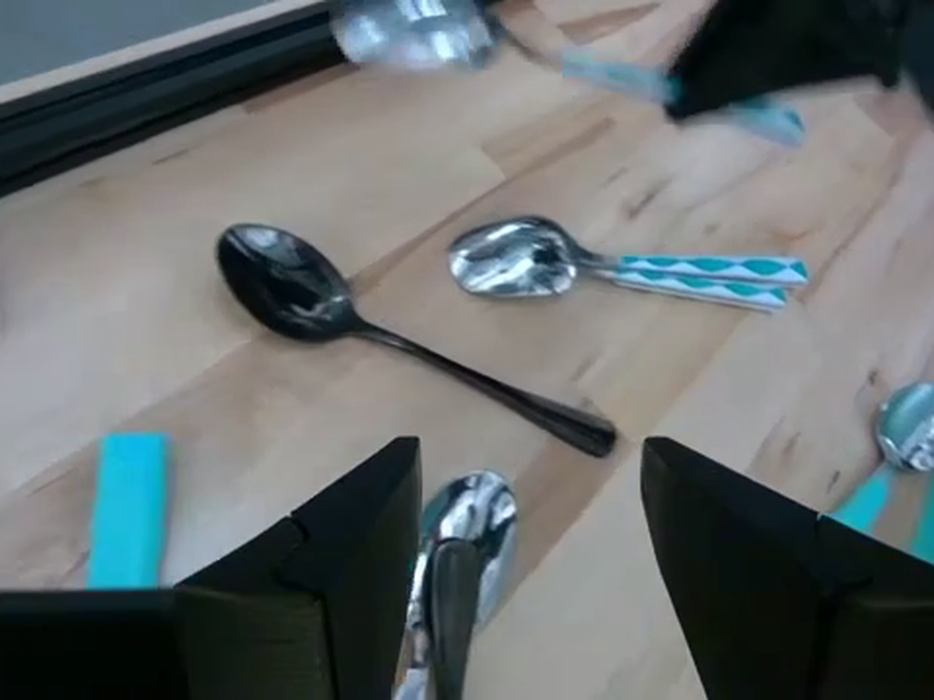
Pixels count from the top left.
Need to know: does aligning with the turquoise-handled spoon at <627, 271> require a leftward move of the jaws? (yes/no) no
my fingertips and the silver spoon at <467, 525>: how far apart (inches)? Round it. 4 in
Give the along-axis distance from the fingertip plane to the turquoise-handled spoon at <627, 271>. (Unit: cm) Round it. 20 cm
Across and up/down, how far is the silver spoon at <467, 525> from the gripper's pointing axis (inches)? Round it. left by 1 in / down by 3 in
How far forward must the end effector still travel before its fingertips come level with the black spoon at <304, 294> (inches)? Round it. 5 in
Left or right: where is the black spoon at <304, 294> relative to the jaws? left
